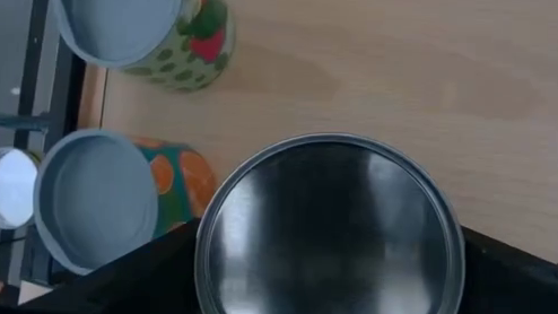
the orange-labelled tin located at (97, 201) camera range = 16.4 cm
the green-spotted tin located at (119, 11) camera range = 16.5 cm
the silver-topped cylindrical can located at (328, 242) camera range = 8.8 cm
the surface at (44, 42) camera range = 152.2 cm
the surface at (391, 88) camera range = 18.5 cm
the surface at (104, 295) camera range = 6.2 cm
